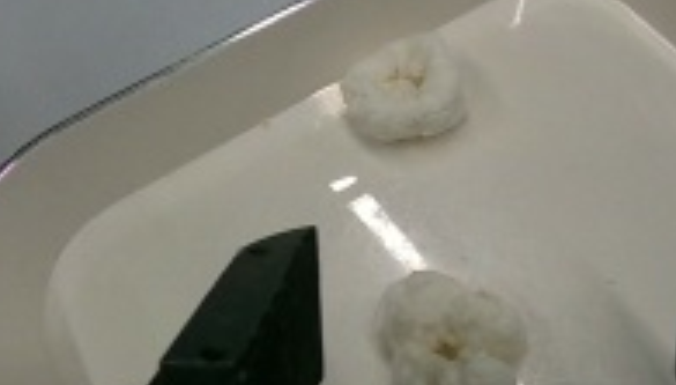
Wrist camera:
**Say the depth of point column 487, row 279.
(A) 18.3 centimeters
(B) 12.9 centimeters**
(B)

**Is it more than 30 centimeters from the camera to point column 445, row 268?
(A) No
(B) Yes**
(A)

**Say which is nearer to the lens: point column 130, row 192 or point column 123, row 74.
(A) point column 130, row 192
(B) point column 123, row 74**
(A)

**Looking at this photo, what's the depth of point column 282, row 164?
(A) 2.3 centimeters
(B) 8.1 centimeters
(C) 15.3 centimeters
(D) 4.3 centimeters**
(C)

